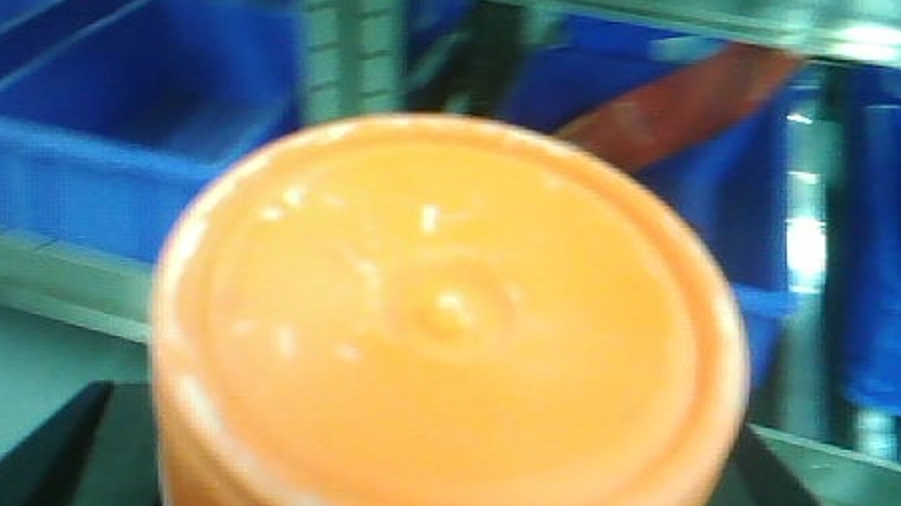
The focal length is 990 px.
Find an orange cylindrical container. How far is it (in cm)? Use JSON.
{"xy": [451, 355], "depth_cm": 8.2}
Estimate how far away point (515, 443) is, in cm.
7.7
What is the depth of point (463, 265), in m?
0.09
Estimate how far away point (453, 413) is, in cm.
7.9
